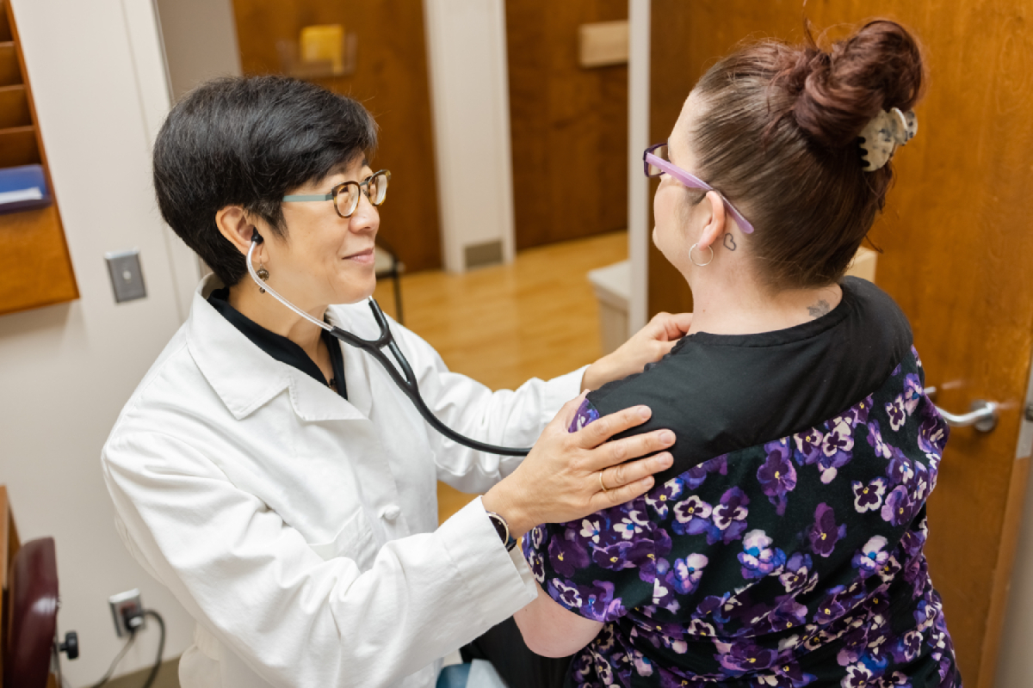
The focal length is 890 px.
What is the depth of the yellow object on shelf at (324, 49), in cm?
395.5
